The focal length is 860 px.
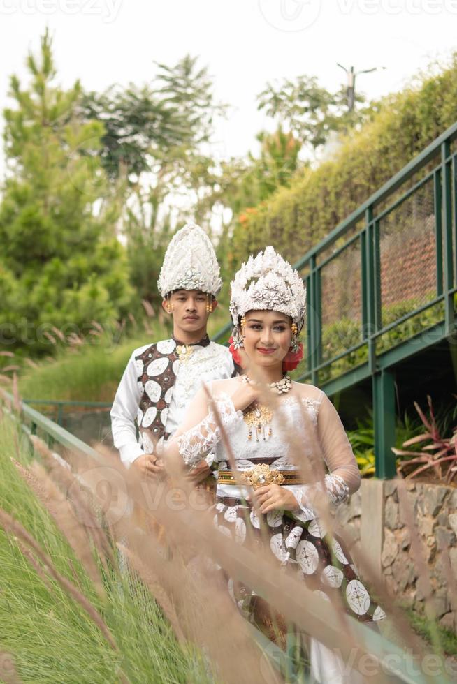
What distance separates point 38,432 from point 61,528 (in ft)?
13.8

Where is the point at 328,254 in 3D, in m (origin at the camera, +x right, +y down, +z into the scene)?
(1.14, -1.00, 9.83)

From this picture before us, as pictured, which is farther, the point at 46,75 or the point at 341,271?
the point at 46,75

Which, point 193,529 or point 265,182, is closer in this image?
point 193,529

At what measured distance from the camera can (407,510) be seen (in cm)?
66

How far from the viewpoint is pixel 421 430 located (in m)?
6.69

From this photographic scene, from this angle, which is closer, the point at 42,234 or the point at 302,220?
the point at 302,220

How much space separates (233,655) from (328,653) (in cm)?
92

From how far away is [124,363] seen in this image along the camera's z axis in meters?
13.3

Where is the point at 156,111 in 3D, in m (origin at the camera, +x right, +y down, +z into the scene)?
(-3.10, -9.91, 36.94)

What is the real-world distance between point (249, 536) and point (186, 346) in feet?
7.77

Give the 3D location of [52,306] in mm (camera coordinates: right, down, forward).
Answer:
(-3304, -677, 16188)

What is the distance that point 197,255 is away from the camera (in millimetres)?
3467

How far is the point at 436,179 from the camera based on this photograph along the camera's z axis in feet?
18.5

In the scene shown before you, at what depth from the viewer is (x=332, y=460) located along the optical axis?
2.65 metres

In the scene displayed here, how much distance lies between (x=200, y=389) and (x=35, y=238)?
47.1 ft

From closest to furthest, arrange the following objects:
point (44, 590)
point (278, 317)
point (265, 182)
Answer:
point (44, 590) < point (278, 317) < point (265, 182)

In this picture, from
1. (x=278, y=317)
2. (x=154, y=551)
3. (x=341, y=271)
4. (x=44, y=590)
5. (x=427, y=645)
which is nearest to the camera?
(x=154, y=551)

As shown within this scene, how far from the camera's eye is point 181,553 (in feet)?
3.24

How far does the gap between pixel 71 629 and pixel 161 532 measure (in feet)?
1.31

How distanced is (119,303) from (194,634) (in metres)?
16.4

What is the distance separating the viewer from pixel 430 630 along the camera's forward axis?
2.40 feet

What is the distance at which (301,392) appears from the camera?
2.70 m
